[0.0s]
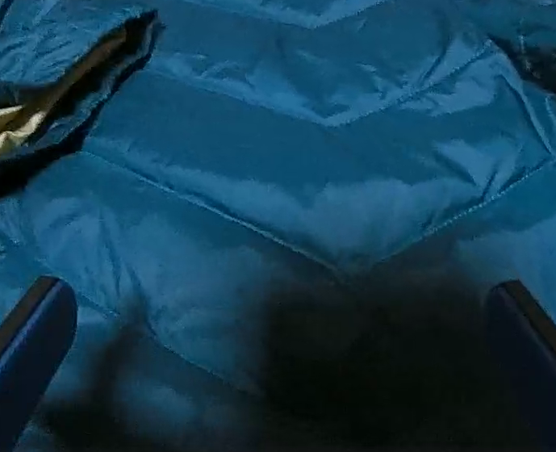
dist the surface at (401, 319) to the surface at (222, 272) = 5.7 centimetres
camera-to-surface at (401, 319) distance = 14.4 centimetres
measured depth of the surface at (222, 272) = 15.7 centimetres
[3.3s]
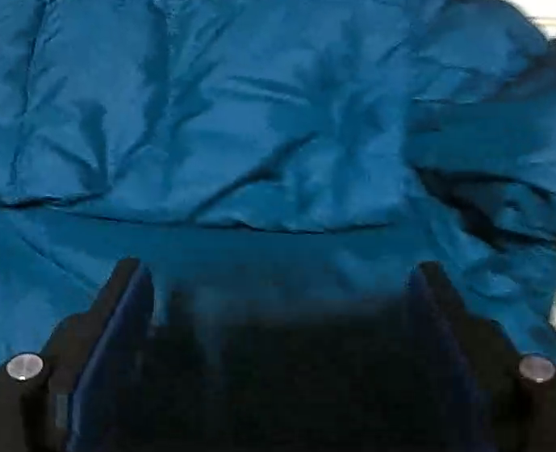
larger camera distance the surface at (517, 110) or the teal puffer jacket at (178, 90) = the teal puffer jacket at (178, 90)
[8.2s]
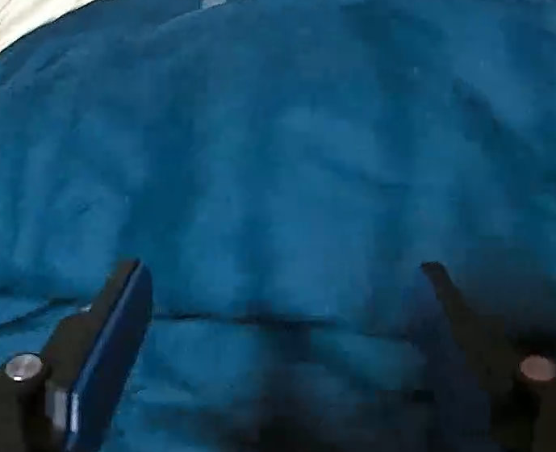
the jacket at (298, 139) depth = 21.0 centimetres
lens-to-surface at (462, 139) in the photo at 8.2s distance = 19.2 centimetres
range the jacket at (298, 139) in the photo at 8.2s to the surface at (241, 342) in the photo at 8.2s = 9.0 centimetres
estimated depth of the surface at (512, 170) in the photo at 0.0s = 16.1 centimetres
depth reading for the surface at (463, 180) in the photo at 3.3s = 16.1 centimetres
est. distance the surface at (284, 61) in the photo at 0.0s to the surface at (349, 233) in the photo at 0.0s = 8.6 centimetres
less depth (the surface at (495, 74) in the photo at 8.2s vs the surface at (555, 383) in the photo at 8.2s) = the surface at (555, 383) in the photo at 8.2s
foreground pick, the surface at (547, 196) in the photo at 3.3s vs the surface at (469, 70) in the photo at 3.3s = the surface at (547, 196) in the photo at 3.3s
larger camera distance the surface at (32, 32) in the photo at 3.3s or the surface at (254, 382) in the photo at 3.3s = the surface at (32, 32) in the photo at 3.3s
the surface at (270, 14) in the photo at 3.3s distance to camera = 19.8 centimetres
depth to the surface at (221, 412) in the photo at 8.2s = 19.2 centimetres
